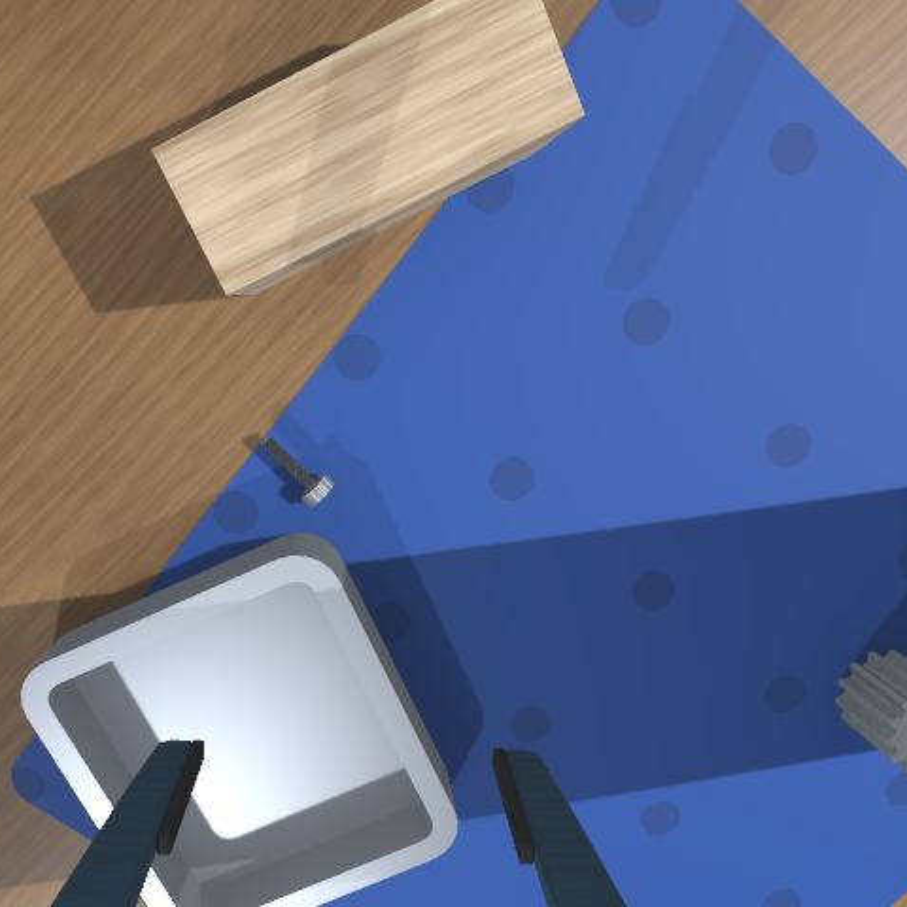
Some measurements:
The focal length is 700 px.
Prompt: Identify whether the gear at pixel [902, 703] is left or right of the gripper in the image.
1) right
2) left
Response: 1)

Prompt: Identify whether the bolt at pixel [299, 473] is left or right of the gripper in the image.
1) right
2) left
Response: 2)

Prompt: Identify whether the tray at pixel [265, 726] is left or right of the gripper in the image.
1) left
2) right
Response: 1)

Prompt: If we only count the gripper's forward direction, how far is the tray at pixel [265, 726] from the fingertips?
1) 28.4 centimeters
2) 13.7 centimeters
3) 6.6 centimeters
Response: 3)

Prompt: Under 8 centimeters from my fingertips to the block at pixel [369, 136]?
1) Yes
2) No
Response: 2)

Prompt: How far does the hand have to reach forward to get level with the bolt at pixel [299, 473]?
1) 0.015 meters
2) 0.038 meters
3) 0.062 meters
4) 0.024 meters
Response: 3)

